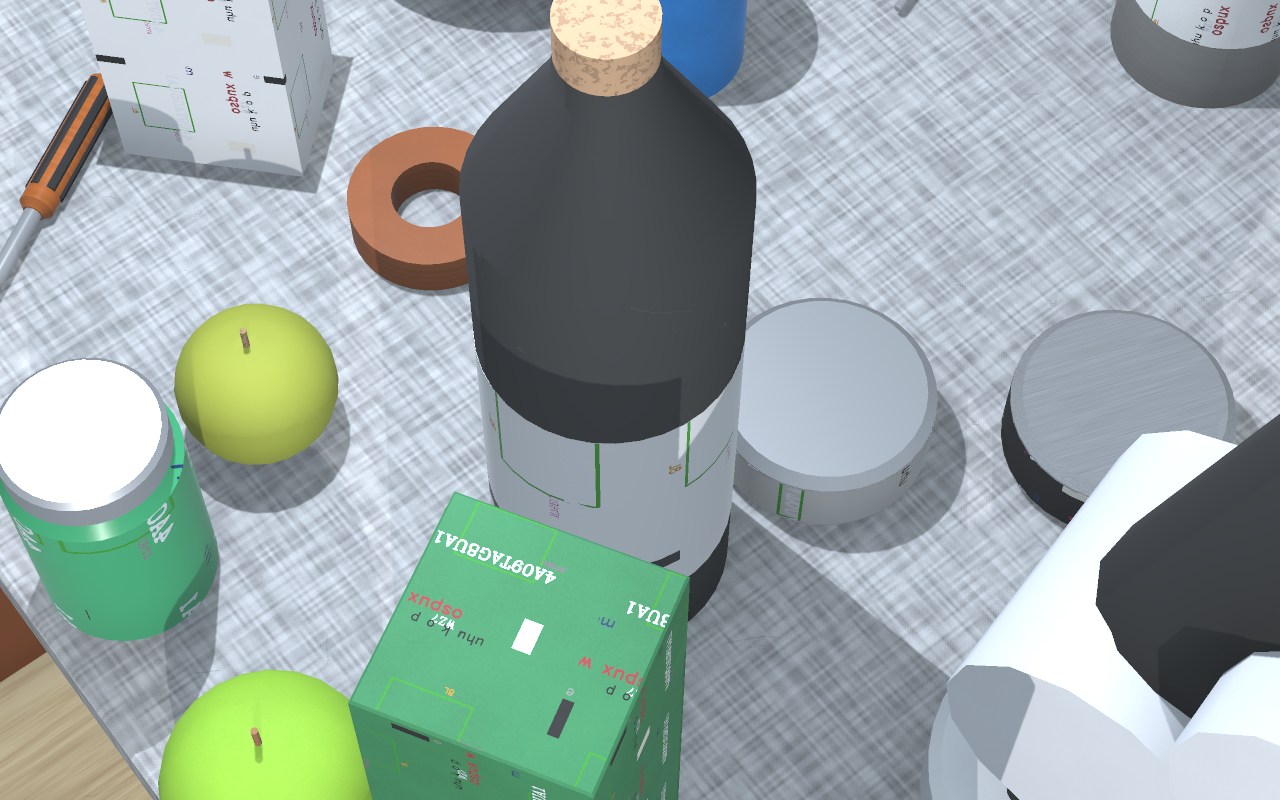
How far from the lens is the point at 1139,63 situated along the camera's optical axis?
3.311 feet

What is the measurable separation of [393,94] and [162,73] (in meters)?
0.109

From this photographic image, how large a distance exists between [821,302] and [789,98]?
0.425 feet

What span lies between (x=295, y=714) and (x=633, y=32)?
28.3 cm

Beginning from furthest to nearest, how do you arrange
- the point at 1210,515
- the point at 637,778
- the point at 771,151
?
1. the point at 771,151
2. the point at 637,778
3. the point at 1210,515

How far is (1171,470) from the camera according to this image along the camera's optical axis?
2.385 feet

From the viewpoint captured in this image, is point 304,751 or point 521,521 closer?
point 521,521

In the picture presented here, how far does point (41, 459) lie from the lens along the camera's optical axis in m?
0.803

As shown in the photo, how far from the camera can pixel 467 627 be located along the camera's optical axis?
0.652m

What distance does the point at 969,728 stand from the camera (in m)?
0.746

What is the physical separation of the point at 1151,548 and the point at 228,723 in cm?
31.4

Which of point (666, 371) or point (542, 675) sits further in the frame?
point (666, 371)

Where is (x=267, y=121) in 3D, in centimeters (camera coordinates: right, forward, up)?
(-14.9, 96.0, 11.2)

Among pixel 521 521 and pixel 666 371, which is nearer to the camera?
pixel 521 521

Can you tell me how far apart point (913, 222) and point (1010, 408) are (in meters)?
0.113

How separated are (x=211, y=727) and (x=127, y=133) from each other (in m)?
0.295

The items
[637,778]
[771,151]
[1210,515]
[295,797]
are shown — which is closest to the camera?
[1210,515]

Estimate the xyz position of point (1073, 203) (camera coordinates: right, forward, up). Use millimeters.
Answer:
(179, 987, 81)

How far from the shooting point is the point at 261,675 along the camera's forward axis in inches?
32.09

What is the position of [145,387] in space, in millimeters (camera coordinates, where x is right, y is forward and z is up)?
(-169, 817, 4)

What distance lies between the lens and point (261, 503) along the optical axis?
36.01 inches

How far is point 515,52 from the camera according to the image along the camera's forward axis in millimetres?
1025

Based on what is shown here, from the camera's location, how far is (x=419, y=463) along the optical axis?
92.4cm
